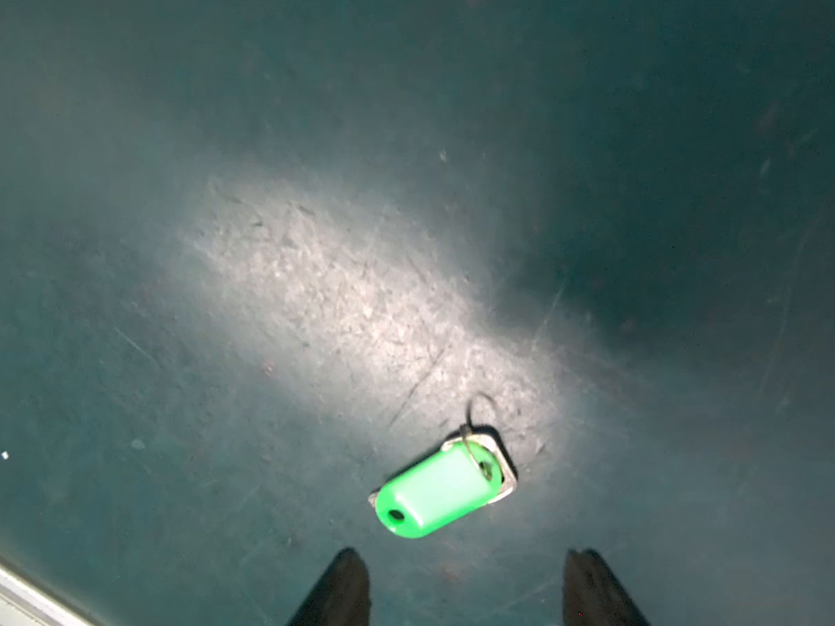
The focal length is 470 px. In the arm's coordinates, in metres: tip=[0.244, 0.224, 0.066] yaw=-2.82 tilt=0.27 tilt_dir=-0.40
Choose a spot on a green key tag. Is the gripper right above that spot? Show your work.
Green key tag: pixel (462, 477)
Spot straight below the gripper: (499, 429)
Offset right in the picture ≈ -0.011 m
Offset up in the picture ≈ -0.015 m
Picture right, in the arm's axes = (cos(yaw), sin(yaw)) = (cos(-2.82), sin(-2.82)) = (-0.949, -0.316)
Picture up, in the arm's axes = (-sin(yaw), cos(yaw)) = (0.316, -0.949)
Move = offset right × picture right + offset up × picture up = -0.011 × (-0.949, -0.316) + (-0.015) × (0.316, -0.949) = (0.006, 0.018) m
New position = tip + move = (0.244, 0.224) + (0.006, 0.018) = (0.250, 0.242) m
Length of the move = √(0.006² + 0.018²) = 0.019 m
Lined up (within 0.02 m)? 0.019 < 0.02, so yes
